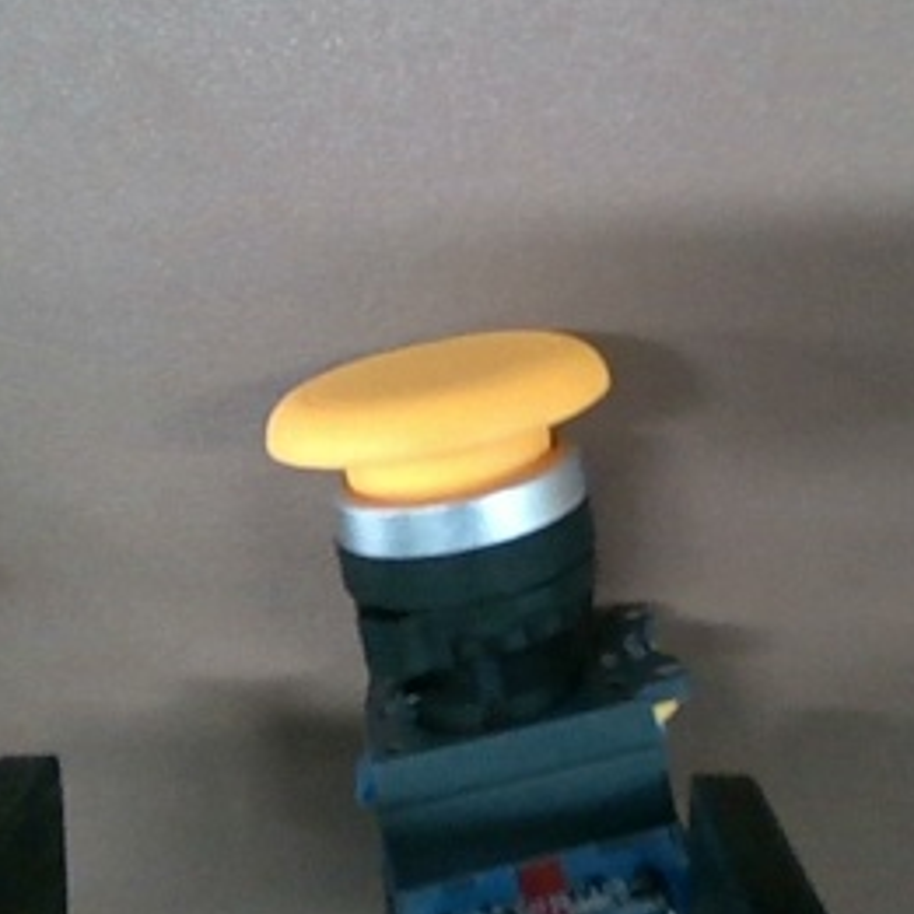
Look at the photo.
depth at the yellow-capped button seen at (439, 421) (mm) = 147
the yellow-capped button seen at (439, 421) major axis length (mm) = 38
